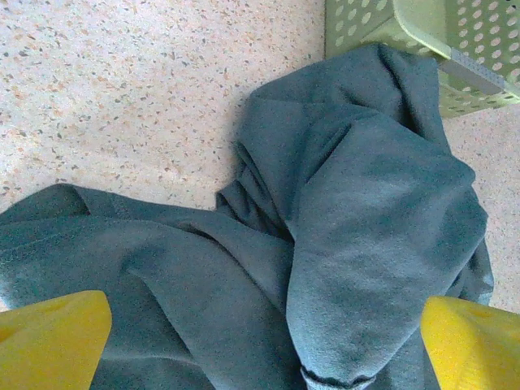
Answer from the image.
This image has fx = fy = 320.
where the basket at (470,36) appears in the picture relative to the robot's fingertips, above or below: above
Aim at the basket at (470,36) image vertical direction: up
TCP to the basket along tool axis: 34.8 cm
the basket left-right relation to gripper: right
